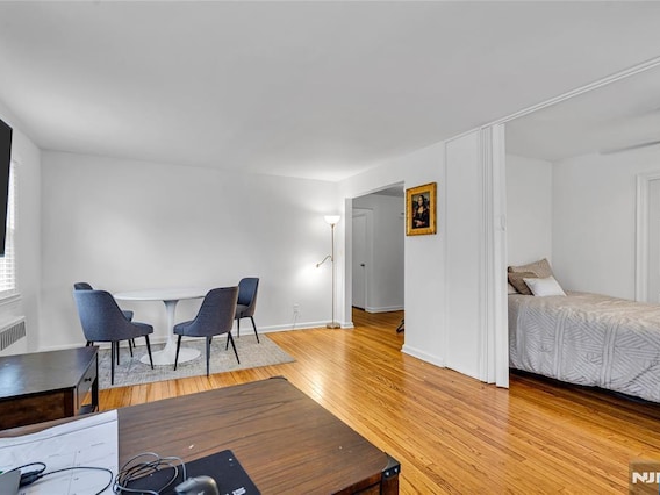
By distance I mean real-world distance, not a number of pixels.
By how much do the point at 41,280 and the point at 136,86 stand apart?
2865 millimetres

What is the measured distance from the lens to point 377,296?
676 centimetres

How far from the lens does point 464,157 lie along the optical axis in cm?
340

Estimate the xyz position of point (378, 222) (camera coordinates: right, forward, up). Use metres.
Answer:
(0.95, 6.76, 0.49)

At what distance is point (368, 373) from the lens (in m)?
3.40

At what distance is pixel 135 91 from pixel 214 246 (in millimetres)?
2563

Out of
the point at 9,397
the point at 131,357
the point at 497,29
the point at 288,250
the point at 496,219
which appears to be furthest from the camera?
the point at 288,250

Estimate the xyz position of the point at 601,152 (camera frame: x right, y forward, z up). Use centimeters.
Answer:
(333, 422, 116)

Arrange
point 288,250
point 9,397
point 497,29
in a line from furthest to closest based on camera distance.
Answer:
point 288,250 → point 497,29 → point 9,397

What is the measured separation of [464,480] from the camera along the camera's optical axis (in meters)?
1.81

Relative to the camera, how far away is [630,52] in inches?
80.2

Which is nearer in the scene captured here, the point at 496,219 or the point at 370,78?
the point at 370,78

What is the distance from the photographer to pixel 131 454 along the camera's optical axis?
78cm

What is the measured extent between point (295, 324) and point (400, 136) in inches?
125

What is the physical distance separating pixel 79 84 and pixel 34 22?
68 centimetres

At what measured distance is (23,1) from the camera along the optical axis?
1602 mm

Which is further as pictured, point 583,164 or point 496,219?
point 583,164

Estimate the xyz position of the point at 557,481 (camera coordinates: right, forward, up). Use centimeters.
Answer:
(118, 179, -121)

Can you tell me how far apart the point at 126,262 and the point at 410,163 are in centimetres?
370

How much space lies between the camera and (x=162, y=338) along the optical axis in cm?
450

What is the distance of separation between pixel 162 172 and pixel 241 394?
13.6ft

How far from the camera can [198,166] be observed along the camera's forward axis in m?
4.68

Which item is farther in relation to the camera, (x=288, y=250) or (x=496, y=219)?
(x=288, y=250)
